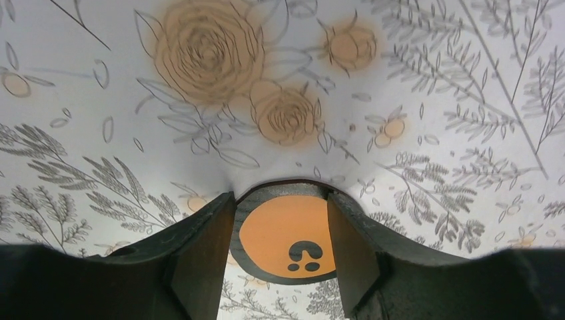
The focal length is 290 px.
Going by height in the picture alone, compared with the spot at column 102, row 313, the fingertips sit higher.
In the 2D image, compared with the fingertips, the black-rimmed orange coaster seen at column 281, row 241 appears lower.
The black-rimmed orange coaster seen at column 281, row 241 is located 34 mm from the end effector's fingertips.
